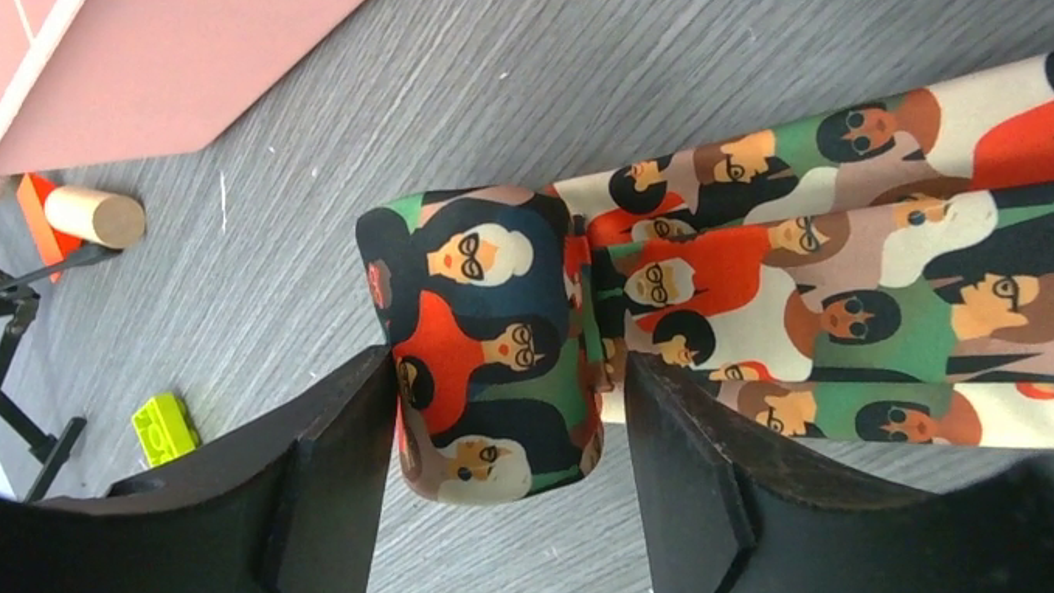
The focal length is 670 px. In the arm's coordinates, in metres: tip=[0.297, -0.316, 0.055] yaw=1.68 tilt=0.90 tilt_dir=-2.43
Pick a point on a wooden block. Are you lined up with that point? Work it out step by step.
Wooden block: at (92, 215)
Going straight down, the gripper lands at: (505, 361)
Gap right in the image ≈ -0.238 m
Gap up in the image ≈ 0.021 m
Image right, in the arm's axes = (cos(yaw), sin(yaw)) = (cos(1.68), sin(1.68)) = (-0.109, 0.994)
Image up, in the arm's axes = (-sin(yaw), cos(yaw)) = (-0.994, -0.109)
Move = gap right × image right + gap up × image up = -0.238 × (-0.109, 0.994) + 0.021 × (-0.994, -0.109) = (0.005, -0.239) m
Goal = tip + move = (0.297, -0.316) + (0.005, -0.239) = (0.302, -0.555) m
Distance to move = √(0.005² + (-0.239)²) = 0.239 m
Lined up (within 0.02 m)? 0.239 ≥ 0.02, so no
